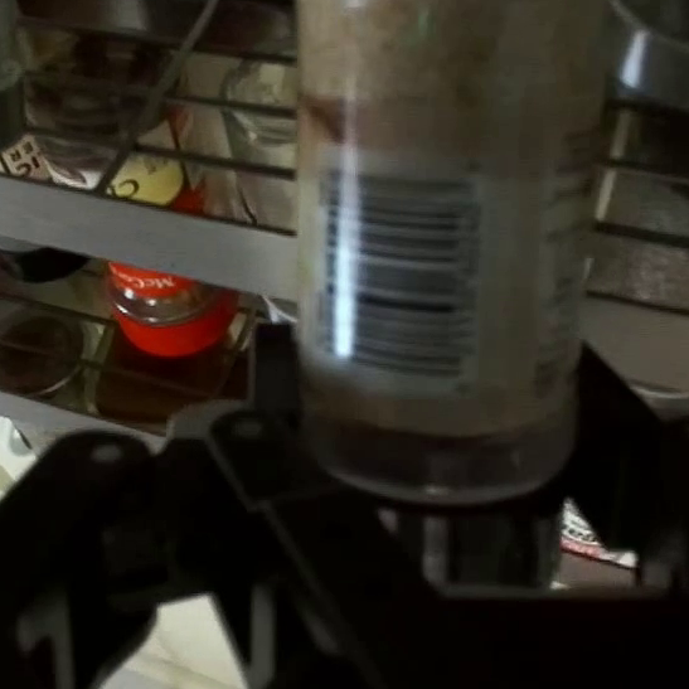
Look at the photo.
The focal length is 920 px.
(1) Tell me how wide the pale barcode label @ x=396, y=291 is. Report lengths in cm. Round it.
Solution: 2 cm
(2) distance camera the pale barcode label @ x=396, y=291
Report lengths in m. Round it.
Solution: 0.12 m
